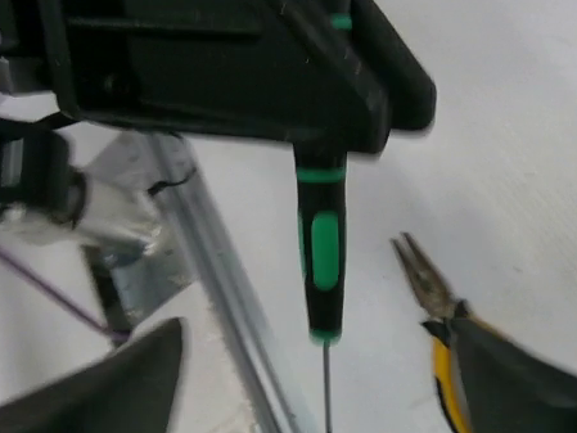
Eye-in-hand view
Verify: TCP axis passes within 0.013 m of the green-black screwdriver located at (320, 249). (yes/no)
No
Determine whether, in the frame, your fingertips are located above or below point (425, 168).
Below
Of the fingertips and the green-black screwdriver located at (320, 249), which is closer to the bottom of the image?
The fingertips
